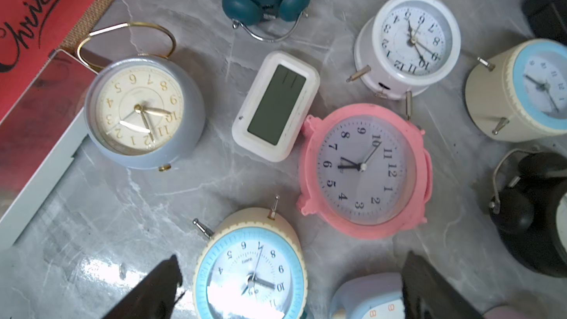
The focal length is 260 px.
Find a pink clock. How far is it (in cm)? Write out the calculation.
Pixel: (365, 162)
Endpoints: (299, 167), (431, 175)
Size in pixels = sqrt((431 - 299)**2 + (175 - 167)**2) = 132 px
Real size ~ 11.2 cm
Distance from the camera = focal length * real size / size in pixels = 260 * 11.2 / 132 = 22.1 cm
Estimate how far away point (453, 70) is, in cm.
28.3
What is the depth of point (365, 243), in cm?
24.8
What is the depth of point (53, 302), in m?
0.219
